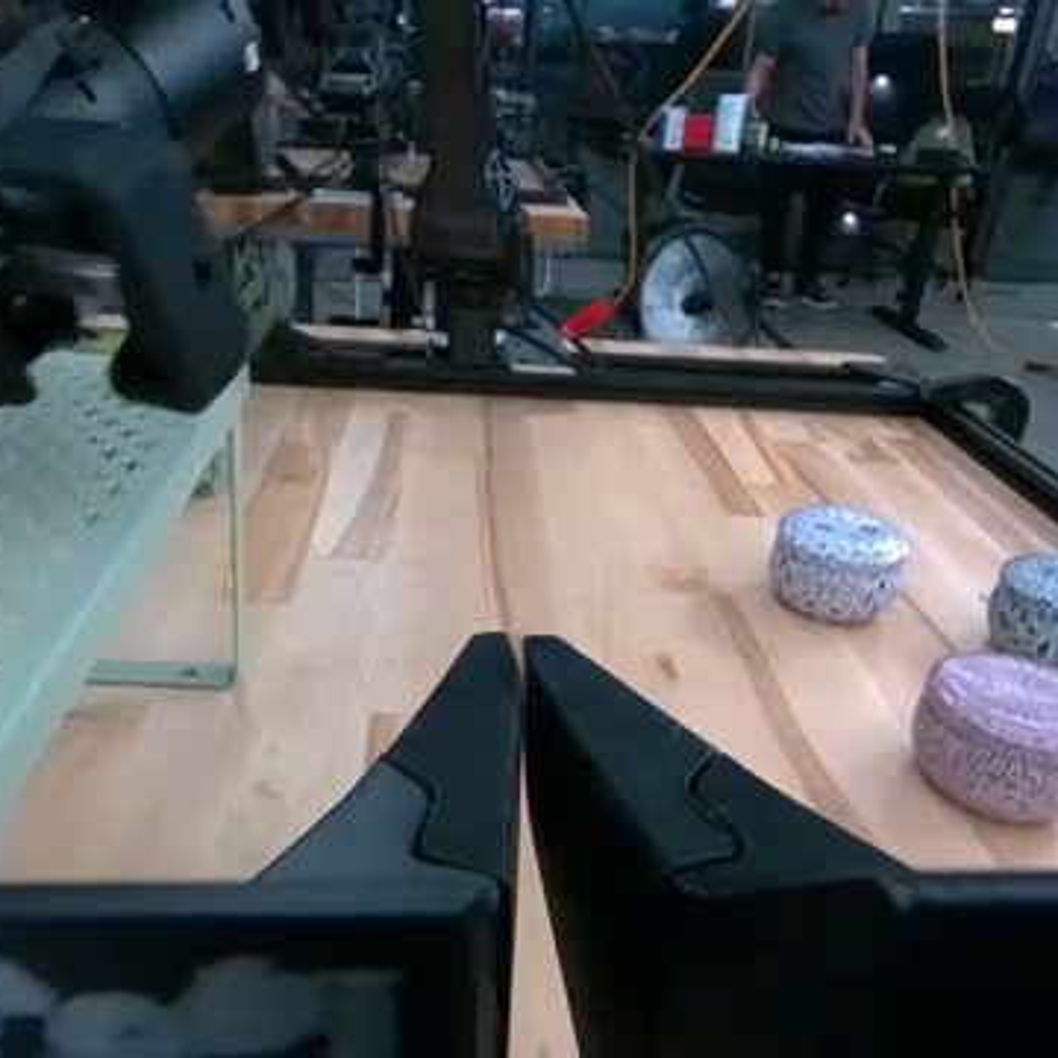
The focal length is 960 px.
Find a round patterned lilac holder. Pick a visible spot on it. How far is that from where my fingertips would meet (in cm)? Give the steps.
Where the fingertips would meet: at (537, 684), depth ≈ 10.9 cm
Round patterned lilac holder: at (1015, 730), depth ≈ 33.2 cm
Ahead = object depth - fingertip depth = 33.2 - 10.9 = 22.3 cm
Right of the fingertips ≈ 18.9 cm
Down from the fingertips ≈ 5.5 cm
Total distance = √(ahead² + right² + down²) = √(22.3² + 18.9² + 5.5²) = 29.7 cm
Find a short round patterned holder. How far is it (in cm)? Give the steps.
Pixel: (839, 559)
Opposite edges: (773, 548), (904, 581)
Size in pixels = √((904 - 773)² + (581 - 548)²) = 135 px
Real size ≈ 6.1 cm
Depth = focal length · real size / size in pixels = 960 · 6.1 / 135 = 43.4 cm
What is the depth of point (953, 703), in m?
0.35
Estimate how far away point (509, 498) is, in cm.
57.8
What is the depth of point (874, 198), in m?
4.42
